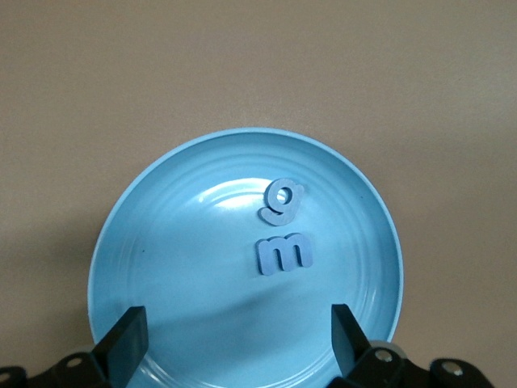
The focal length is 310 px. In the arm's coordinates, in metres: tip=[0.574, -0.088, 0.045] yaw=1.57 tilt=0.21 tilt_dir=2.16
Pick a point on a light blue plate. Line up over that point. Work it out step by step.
Light blue plate: pixel (230, 325)
Going straight down, the gripper lands at: (231, 285)
Offset right in the picture ≈ -0.001 m
Offset up in the picture ≈ -0.026 m
Picture right, in the arm's axes = (cos(yaw), sin(yaw)) = (cos(1.57), sin(1.57)) = (0.001, 1.000)
Picture up, in the arm's axes = (-sin(yaw), cos(yaw)) = (-1.000, 0.001)
Move = offset right × picture right + offset up × picture up = -0.001 × (0.001, 1.000) + (-0.026) × (-1.000, 0.001) = (0.026, -0.001) m
Target = tip + move = (0.574, -0.088) + (0.026, -0.001) = (0.600, -0.089) m
Distance to move = √(0.026² + (-0.001)²) = 0.026 m
Lined up already (within 0.02 m)? 0.026 ≥ 0.02, so no
